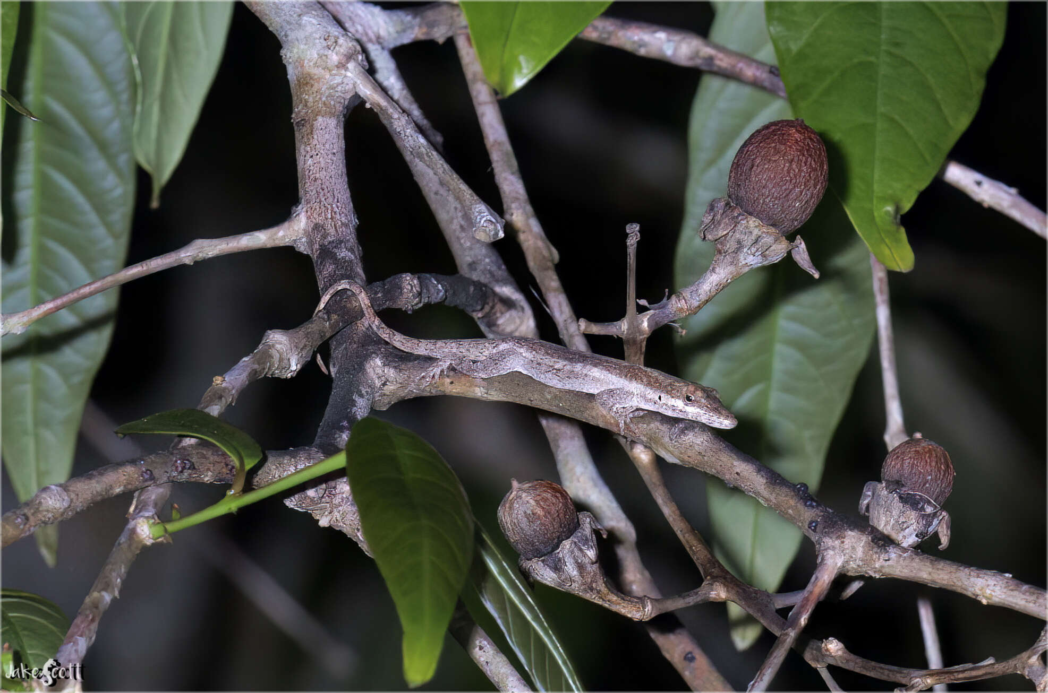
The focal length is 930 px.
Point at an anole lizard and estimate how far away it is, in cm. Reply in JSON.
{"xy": [560, 372], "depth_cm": 16.2}
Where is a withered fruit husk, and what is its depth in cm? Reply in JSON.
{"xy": [778, 174], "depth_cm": 14.3}
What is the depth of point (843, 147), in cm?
17.2
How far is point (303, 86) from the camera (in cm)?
18.5
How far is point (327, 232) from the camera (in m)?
0.169
